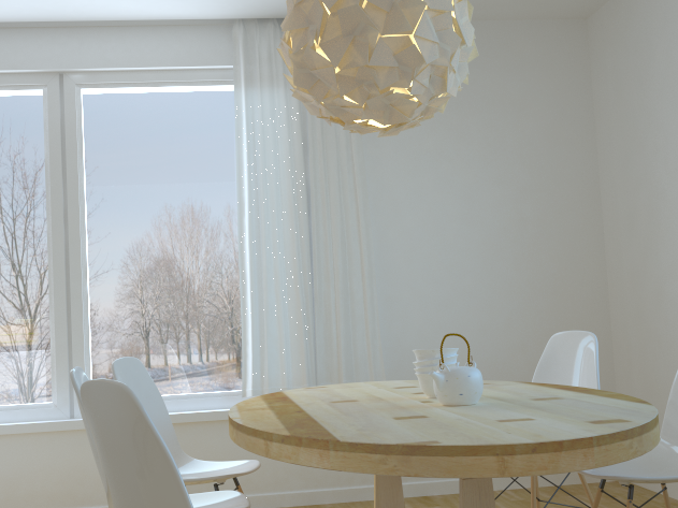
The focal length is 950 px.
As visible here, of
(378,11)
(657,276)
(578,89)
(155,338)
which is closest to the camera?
(378,11)

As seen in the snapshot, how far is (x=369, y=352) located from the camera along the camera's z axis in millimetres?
5250

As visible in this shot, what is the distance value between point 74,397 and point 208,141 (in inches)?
63.1

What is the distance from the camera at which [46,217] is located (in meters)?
5.23

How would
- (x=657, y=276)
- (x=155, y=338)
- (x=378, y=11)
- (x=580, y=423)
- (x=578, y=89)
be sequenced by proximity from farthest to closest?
1. (x=578, y=89)
2. (x=155, y=338)
3. (x=657, y=276)
4. (x=378, y=11)
5. (x=580, y=423)

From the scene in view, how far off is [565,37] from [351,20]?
317 cm

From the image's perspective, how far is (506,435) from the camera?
6.75 ft

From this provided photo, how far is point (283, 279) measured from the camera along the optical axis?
204 inches

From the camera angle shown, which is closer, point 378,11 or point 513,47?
point 378,11

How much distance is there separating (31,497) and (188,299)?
133 centimetres

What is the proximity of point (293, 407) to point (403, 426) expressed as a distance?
76 cm

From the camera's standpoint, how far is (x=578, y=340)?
3948 mm

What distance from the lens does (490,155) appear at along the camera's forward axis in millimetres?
5514

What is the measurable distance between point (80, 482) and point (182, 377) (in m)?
0.77

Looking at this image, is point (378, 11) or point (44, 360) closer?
point (378, 11)

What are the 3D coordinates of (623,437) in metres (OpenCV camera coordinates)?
(0.61, 0.39, 2.05)

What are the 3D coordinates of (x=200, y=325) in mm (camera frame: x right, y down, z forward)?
(-775, 402, 5308)

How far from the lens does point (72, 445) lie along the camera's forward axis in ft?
16.7

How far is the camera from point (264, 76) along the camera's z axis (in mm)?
5298

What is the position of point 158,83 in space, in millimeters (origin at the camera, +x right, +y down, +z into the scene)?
(-1023, -969, 5365)

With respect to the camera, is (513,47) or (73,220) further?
(513,47)

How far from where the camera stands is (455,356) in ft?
10.1

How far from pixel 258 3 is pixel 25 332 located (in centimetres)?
219
